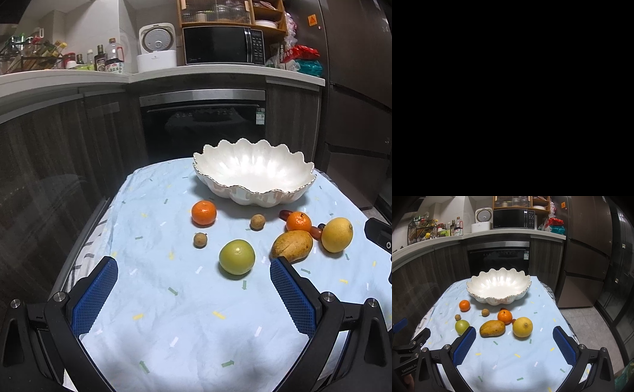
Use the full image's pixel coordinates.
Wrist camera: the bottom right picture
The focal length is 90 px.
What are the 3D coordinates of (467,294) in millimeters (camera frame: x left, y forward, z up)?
(234, 420, 26)

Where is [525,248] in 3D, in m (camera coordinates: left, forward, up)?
(-0.103, 0.746, 0.460)

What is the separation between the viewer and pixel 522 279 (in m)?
0.451

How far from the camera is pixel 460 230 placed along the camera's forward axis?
61.9 centimetres

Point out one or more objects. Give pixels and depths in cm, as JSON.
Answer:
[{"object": "bowl", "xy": [497, 288], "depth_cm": 46.2}, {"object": "mango", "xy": [492, 328], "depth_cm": 23.6}, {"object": "tablecloth", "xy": [525, 354], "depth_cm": 20.2}]

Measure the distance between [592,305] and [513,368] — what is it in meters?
1.523

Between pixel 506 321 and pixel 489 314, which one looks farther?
pixel 489 314

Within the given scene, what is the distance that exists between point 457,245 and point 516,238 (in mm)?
527

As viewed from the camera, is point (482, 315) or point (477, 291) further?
point (477, 291)

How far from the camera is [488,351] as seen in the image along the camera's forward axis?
207 millimetres

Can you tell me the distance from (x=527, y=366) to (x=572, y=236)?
0.933 m

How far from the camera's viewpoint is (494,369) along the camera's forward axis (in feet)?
0.544

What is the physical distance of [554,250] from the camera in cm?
74.3

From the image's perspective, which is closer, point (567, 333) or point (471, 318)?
point (567, 333)

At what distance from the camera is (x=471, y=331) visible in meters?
0.095

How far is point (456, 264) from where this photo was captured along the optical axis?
2.107ft

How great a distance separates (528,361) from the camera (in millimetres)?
185

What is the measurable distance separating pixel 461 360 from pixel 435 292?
589 mm
